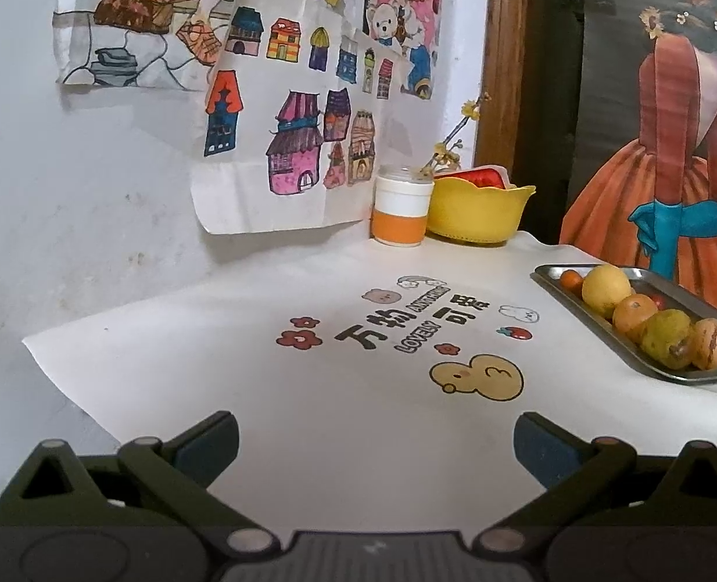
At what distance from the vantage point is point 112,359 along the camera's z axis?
0.233m

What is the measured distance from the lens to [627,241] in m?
0.852

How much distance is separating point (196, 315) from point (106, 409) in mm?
126

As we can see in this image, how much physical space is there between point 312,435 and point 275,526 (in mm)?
60

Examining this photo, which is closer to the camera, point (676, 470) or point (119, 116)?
point (676, 470)

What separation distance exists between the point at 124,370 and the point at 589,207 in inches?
38.09

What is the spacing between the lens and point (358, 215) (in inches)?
23.08

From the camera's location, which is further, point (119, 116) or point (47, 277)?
point (119, 116)

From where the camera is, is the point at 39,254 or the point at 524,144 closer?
the point at 39,254

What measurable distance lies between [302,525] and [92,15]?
334mm

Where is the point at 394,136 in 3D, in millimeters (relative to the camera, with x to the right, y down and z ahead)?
(54, -238, 632)

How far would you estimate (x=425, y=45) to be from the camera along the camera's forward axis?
635mm

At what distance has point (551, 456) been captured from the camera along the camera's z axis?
4.12 inches

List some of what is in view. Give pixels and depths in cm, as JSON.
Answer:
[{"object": "yellow bowl", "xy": [480, 214], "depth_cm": 60.7}]

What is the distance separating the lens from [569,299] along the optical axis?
0.439 m

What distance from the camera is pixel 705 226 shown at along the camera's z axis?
0.743m

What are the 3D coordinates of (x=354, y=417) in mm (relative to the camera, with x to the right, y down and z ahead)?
(-3, 66, 216)

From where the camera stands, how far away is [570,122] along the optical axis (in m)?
0.846
